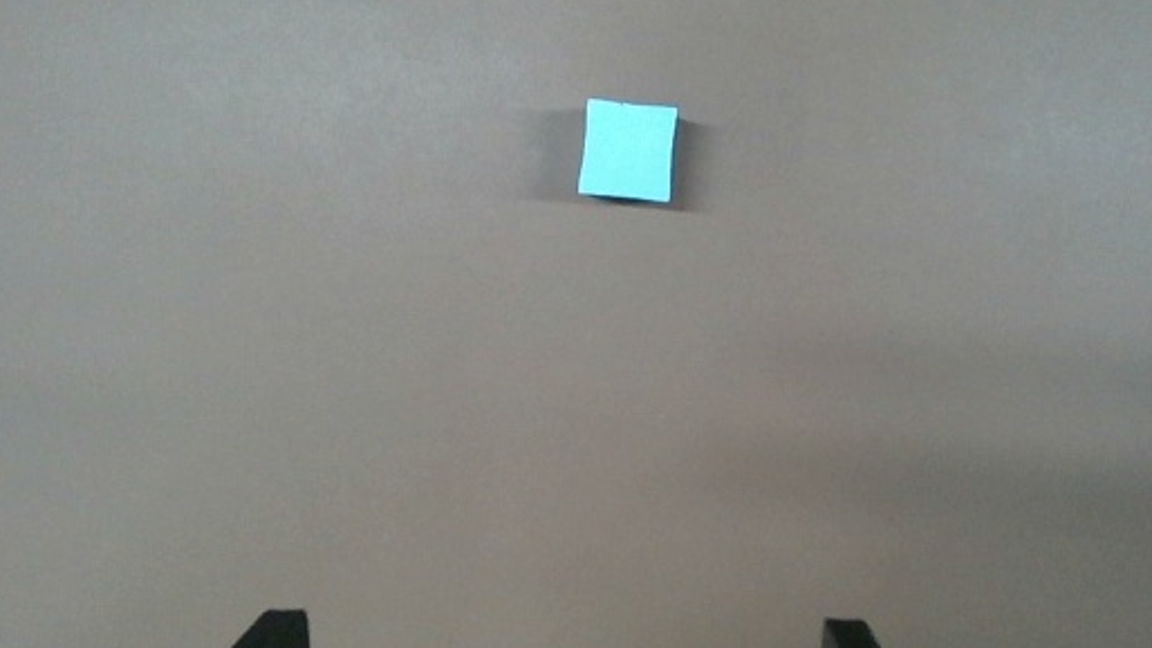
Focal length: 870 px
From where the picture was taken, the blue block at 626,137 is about 54.9 cm away.
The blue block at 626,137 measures 5.4 cm across.
